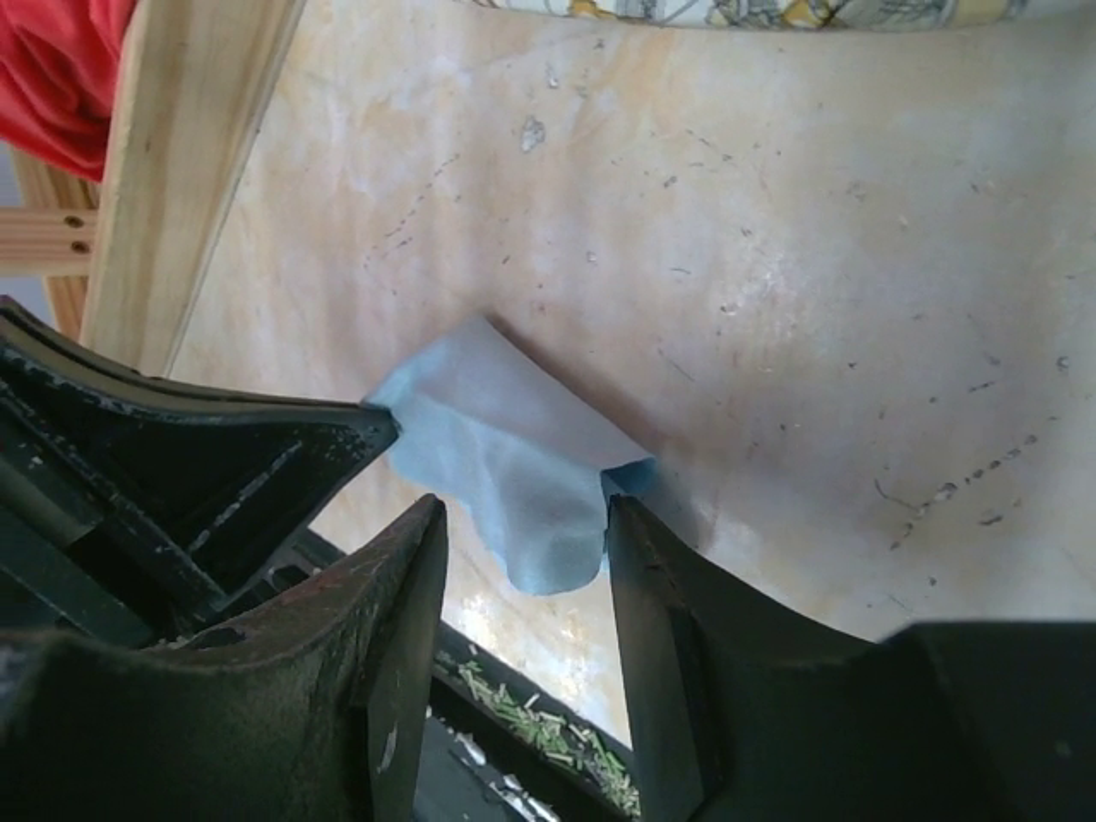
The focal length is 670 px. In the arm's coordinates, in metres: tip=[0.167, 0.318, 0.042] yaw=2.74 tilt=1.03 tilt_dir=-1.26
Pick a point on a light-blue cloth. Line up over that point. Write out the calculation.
Light-blue cloth: at (497, 435)
Spot straight below the gripper: (586, 493)
Error right in the image ≈ -0.027 m
Error up in the image ≈ 0.010 m
Image right, in the arm's axes = (cos(yaw), sin(yaw)) = (cos(2.74), sin(2.74)) = (-0.920, 0.391)
Image up, in the arm's axes = (-sin(yaw), cos(yaw)) = (-0.391, -0.920)
Move = error right × image right + error up × image up = -0.027 × (-0.920, 0.391) + 0.010 × (-0.391, -0.920) = (0.021, -0.020) m
Target = tip + move = (0.167, 0.318) + (0.021, -0.020) = (0.188, 0.298) m
Distance to move = √(0.021² + (-0.020)²) = 0.029 m
Lined up before the move (within 0.02 m)? 0.029 ≥ 0.02, so no
